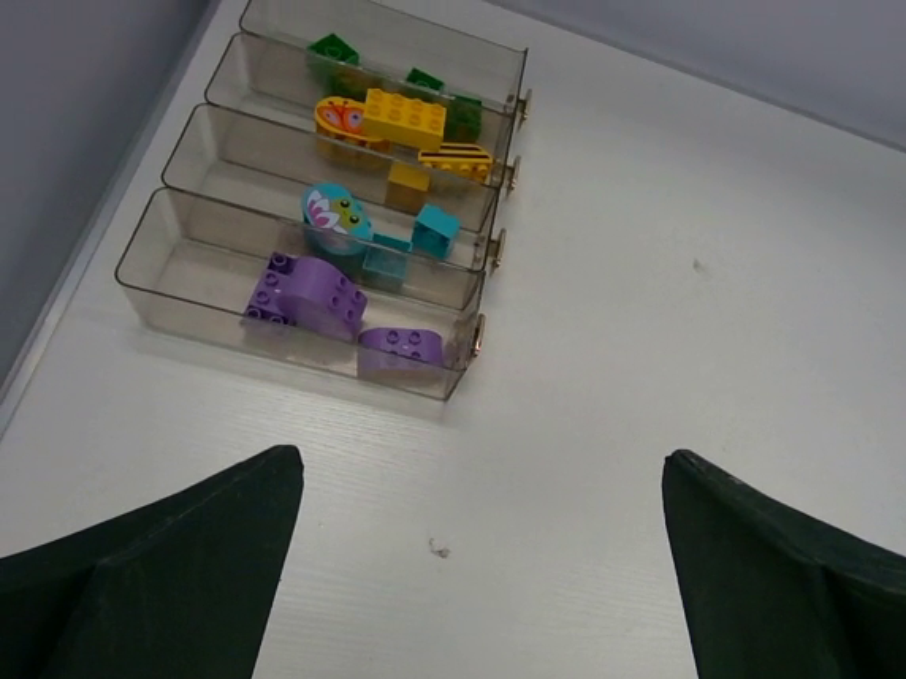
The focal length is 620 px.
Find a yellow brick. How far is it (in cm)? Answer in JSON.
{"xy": [403, 119], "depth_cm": 48.5}
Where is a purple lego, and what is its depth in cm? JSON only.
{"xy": [403, 352], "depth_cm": 44.5}
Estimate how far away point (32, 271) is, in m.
0.415
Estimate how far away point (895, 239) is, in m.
0.658
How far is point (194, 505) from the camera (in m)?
0.103
